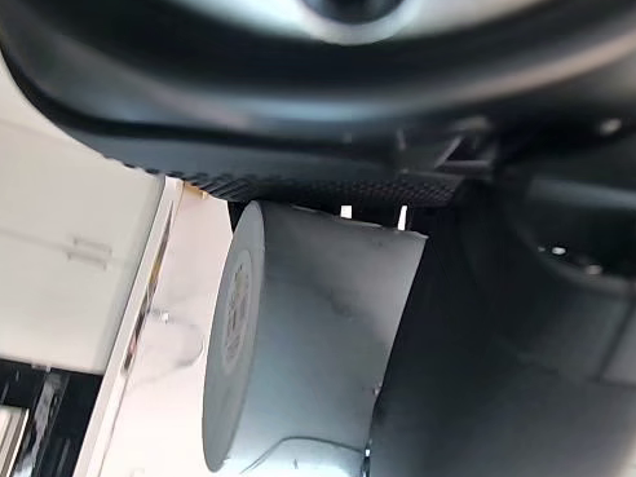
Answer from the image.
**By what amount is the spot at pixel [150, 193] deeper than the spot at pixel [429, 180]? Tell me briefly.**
Close to 157.1 cm.

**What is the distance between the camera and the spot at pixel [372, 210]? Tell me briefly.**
Roughly 10.0 cm from the viewpoint.

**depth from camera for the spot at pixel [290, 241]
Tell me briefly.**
Around 8.5 cm.

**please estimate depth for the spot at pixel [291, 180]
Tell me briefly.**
Somewhere near 7.3 cm.

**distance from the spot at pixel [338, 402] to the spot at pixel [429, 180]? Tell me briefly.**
It's about 4.6 cm.

